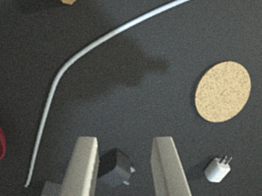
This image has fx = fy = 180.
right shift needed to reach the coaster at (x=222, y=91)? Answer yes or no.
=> yes
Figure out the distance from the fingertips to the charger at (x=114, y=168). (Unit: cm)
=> 12.1 cm
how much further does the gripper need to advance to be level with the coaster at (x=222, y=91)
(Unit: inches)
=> 4.3 in
